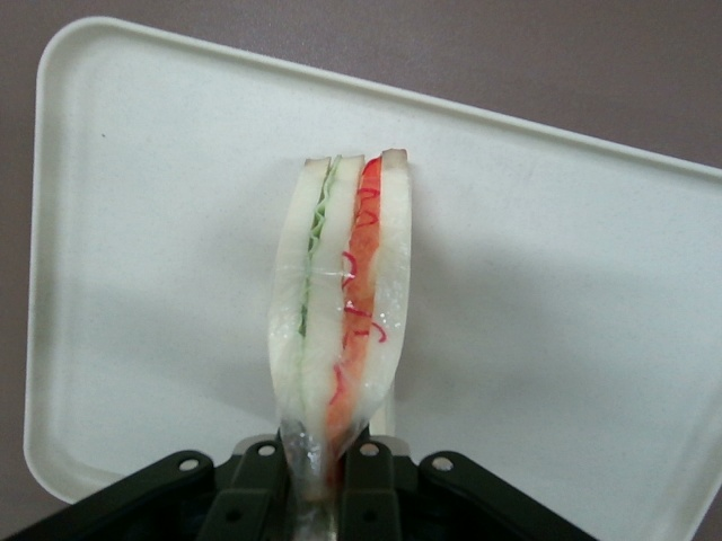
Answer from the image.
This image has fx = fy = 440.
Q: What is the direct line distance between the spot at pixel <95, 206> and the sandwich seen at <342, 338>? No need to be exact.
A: Approx. 17 cm.
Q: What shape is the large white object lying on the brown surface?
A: It is a rectangle with rounded corners.
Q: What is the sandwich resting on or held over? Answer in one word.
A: Tray
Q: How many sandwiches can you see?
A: Just one.
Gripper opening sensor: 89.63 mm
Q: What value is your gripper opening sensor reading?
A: 89.63 mm
